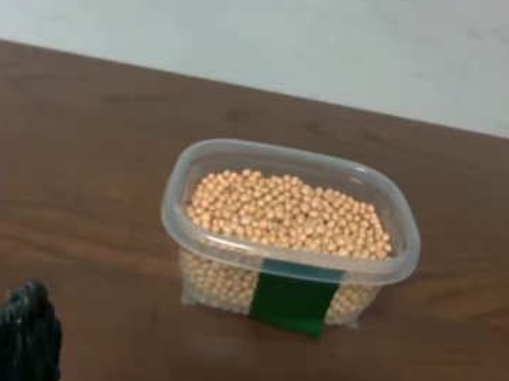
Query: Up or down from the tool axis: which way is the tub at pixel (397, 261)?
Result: down
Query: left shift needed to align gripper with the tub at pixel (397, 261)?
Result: no
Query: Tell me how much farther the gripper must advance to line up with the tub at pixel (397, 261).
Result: 14.7 cm
